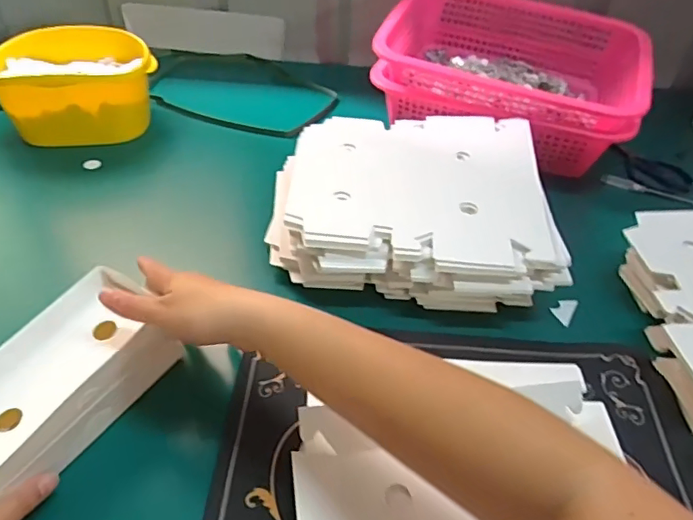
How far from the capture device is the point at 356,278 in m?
0.560

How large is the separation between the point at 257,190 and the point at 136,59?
26.6 centimetres

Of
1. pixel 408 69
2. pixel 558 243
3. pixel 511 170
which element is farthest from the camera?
pixel 408 69

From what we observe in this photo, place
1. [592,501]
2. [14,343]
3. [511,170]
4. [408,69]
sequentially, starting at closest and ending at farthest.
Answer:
1. [592,501]
2. [14,343]
3. [511,170]
4. [408,69]

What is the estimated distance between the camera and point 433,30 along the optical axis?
88.0 centimetres

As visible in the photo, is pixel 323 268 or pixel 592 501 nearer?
pixel 592 501

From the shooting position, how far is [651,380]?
19.64 inches

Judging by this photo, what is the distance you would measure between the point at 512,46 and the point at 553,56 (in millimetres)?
66

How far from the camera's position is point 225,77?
3.044 ft

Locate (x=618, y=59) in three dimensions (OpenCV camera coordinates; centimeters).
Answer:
(38.3, -28.3, 77.5)

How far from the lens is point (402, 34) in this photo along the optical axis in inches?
31.39

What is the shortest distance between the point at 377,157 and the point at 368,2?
41.9 centimetres

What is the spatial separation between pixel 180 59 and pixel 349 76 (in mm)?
302

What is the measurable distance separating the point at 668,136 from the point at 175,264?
3.283 feet

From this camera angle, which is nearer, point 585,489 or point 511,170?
point 585,489

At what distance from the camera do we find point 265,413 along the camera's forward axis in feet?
1.504

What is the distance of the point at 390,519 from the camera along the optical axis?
0.392 metres

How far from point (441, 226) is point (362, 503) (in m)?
0.272

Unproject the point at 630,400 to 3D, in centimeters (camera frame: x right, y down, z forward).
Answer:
(25.4, 12.6, 48.6)

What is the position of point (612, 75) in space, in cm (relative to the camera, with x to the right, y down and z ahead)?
(37.2, -25.9, 77.1)

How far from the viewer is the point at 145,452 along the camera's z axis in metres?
0.457

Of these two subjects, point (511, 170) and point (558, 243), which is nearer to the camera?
point (558, 243)

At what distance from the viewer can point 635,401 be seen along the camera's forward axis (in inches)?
19.07
